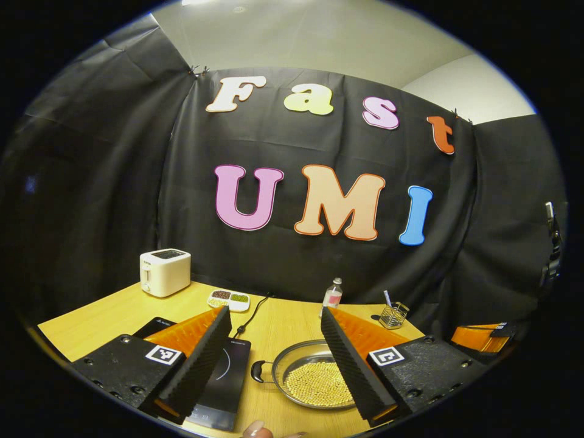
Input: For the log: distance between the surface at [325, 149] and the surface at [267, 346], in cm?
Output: 83.5 centimeters.
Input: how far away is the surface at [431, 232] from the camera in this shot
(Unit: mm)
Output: 772 millimeters.
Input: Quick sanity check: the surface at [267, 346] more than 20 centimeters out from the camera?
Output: Yep.
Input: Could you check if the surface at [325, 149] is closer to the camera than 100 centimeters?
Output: Yep.
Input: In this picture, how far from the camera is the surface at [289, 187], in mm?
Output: 778 millimeters.
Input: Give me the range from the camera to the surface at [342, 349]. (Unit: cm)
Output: 8.5 centimeters.
